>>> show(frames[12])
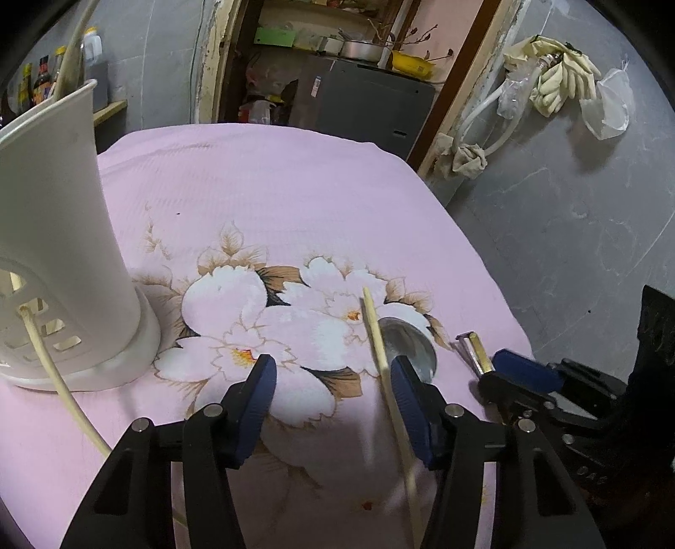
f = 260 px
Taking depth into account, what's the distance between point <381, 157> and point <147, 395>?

40.1 centimeters

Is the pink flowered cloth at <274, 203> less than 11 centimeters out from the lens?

no

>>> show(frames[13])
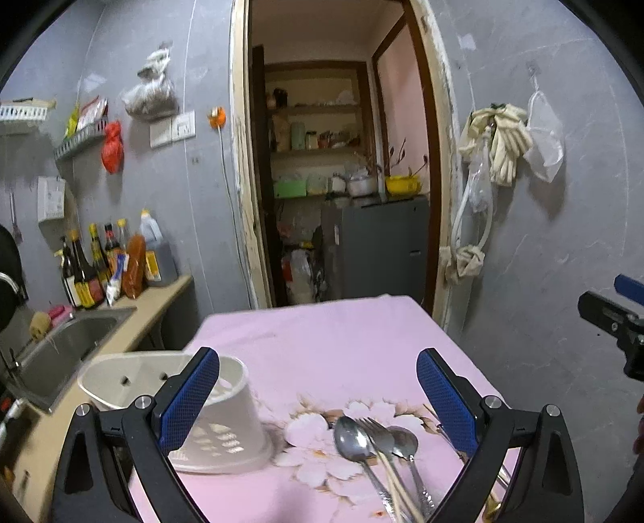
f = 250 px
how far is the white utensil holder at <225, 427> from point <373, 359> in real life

25.5 centimeters

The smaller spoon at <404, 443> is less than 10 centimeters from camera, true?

no

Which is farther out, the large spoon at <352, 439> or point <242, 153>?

point <242, 153>

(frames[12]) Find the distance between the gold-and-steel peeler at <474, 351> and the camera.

15.7 centimeters

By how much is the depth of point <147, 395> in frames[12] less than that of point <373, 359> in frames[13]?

26.7 centimeters

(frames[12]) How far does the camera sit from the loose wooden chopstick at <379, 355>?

14.6 centimeters

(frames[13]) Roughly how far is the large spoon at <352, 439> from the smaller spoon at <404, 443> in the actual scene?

6.2 centimeters

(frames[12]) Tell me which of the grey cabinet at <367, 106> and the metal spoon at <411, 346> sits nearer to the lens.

the metal spoon

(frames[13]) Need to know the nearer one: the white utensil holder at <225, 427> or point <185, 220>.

the white utensil holder at <225, 427>

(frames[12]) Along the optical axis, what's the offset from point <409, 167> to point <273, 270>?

-21.0 centimeters

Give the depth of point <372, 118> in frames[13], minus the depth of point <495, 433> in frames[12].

159.0 centimeters

